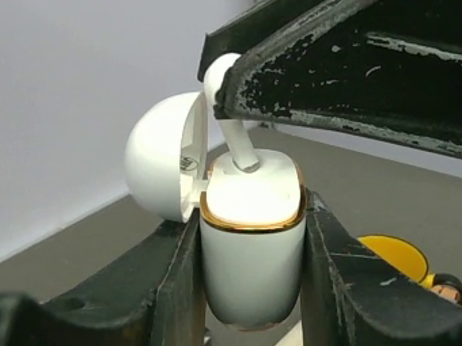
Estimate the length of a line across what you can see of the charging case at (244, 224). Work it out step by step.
Physical span ≈ 5.4 cm
Endpoints: (160, 103), (295, 297)
Span in pixels = √((295 - 160)² + (297 - 103)²) = 236 px
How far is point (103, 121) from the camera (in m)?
0.820
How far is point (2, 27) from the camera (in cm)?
67.0
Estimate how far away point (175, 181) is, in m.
0.106
